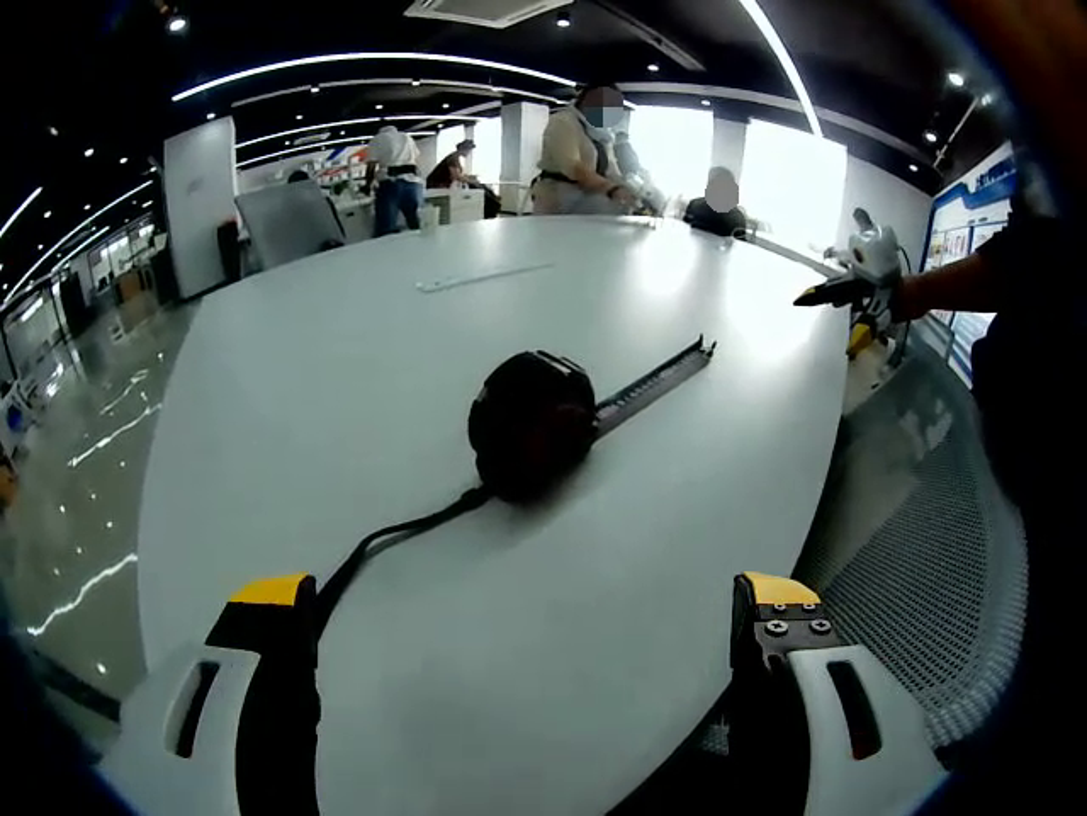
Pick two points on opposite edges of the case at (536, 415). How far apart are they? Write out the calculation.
True size ≈ 10.1 cm
Endpoints: (491, 494), (568, 362)
Apparent size = √((568 − 491)² + (494 − 362)²) = 153 px
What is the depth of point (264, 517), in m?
0.211
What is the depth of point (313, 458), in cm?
26.1
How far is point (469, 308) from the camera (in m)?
0.514
